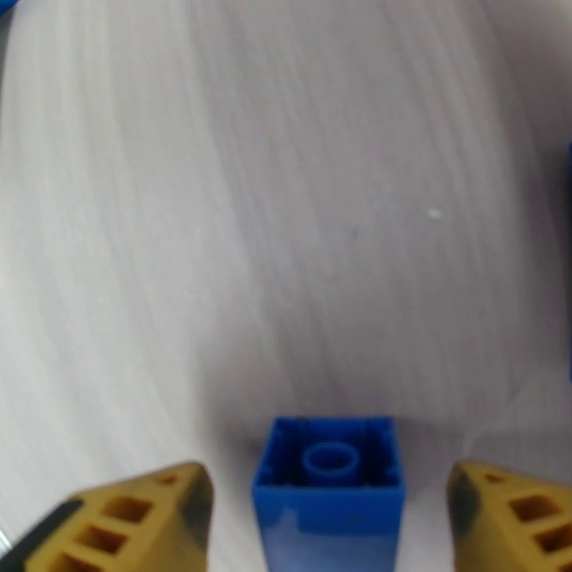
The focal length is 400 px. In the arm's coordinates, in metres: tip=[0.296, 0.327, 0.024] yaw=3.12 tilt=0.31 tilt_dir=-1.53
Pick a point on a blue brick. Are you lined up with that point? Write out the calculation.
Blue brick: at (328, 489)
Going straight down, the gripper lands at: (344, 484)
Gap right in the picture ≈ -0.003 m
Gap up in the picture ≈ 0.011 m
Picture right, in the arm's axes = (cos(yaw), sin(yaw)) = (cos(3.12), sin(3.12)) = (-1.000, 0.022)
Picture up, in the arm's axes = (-sin(yaw), cos(yaw)) = (-0.022, -1.000)
Move = gap right · picture right + gap up · picture up = -0.003 · (-1.000, 0.022) + 0.011 · (-0.022, -1.000) = (0.003, -0.011) m
Target = tip + move = (0.296, 0.327) + (0.003, -0.011) = (0.299, 0.316) m
Distance to move = √(0.003² + (-0.011)²) = 0.011 m
Lined up (within 0.02 m)? 0.011 < 0.02, so yes
